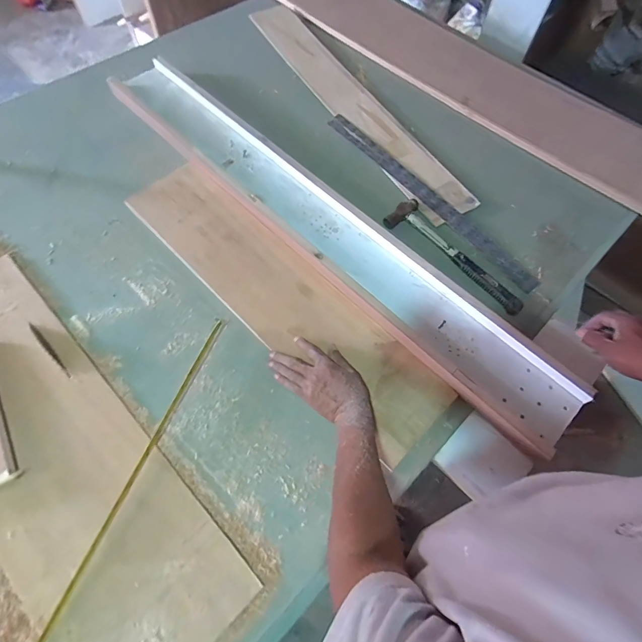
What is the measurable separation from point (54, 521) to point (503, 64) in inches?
54.26

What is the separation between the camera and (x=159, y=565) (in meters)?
0.520

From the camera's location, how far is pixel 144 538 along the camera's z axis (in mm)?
534

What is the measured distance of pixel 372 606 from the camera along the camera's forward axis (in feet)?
0.839

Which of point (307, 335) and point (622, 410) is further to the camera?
point (622, 410)

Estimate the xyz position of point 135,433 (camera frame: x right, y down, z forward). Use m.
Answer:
(-0.288, 0.175, 0.602)

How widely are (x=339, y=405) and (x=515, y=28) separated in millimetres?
1618

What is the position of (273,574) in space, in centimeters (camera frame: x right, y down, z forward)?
(-6.4, 34.3, 52.5)

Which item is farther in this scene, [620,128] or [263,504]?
[620,128]

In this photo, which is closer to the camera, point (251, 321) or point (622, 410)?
point (251, 321)

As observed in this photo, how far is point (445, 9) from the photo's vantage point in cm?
187.1

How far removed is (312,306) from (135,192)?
0.475 m

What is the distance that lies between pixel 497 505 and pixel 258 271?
543 mm

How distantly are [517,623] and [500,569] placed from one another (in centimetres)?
4.1

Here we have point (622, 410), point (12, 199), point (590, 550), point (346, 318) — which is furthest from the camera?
point (622, 410)

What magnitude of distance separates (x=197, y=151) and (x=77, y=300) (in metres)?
0.401

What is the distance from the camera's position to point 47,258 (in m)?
0.749

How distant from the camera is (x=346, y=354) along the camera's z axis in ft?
2.196

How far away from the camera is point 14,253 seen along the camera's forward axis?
2.475 feet

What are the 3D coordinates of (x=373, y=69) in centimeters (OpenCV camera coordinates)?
(14.4, -69.2, 106.6)

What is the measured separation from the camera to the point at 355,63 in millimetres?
1080

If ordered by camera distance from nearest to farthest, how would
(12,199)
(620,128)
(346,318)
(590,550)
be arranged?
(590,550) < (346,318) < (12,199) < (620,128)

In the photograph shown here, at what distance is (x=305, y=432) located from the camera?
611 mm
